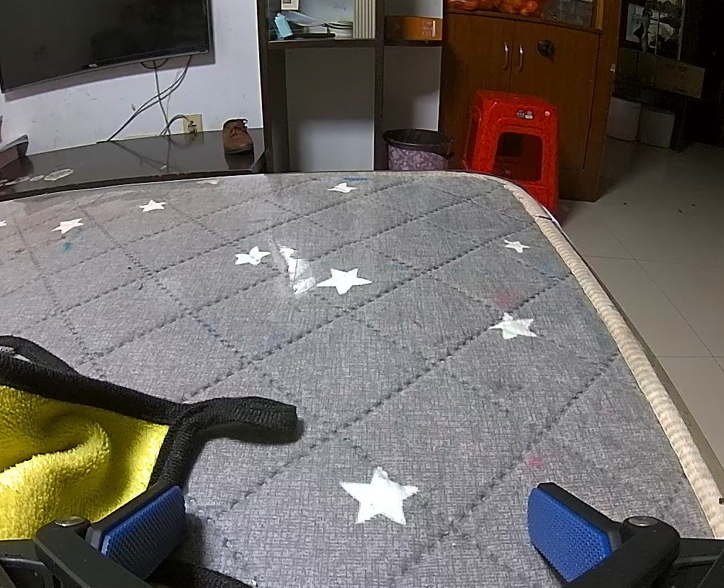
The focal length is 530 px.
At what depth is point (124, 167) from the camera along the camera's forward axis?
1.752 metres

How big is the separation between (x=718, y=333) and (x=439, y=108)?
4.396 feet

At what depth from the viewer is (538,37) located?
1905 millimetres

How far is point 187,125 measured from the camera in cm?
210.8

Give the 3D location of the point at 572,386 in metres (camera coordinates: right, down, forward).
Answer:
(0.082, 0.034, 0.193)

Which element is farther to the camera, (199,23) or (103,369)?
(199,23)

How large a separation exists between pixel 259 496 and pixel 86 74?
7.852ft

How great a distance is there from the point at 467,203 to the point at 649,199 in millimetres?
2611

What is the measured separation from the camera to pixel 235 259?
282 mm

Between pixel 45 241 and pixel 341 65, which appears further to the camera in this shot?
pixel 341 65

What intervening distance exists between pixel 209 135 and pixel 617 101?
263.8 centimetres

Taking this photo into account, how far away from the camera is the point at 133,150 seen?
1.953 meters

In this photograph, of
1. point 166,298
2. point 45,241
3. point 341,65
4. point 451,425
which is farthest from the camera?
point 341,65

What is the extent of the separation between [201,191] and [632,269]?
1.851 meters

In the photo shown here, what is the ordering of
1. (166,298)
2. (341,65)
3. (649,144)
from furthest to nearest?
(649,144), (341,65), (166,298)

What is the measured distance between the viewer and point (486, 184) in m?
0.387

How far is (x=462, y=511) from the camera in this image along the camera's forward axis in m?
0.145

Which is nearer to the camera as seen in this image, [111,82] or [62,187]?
[62,187]

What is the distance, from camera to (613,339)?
8.64 inches

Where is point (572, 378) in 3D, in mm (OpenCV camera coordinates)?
(83, 32, 196)

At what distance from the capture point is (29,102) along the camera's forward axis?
199.1 centimetres

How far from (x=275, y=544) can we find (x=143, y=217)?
10.71 inches

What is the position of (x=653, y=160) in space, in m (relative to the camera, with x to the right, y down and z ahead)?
(1.973, -0.963, 3.159)
